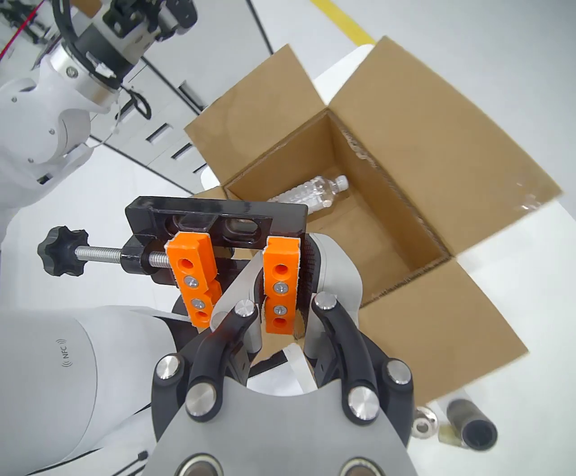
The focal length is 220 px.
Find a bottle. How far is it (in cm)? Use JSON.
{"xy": [310, 193], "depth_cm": 45.8}
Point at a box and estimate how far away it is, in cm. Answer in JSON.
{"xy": [427, 136], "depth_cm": 26.8}
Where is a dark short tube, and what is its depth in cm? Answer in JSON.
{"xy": [471, 431], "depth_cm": 29.4}
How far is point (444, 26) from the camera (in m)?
1.179
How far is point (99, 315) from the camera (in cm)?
34.5
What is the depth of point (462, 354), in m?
0.225
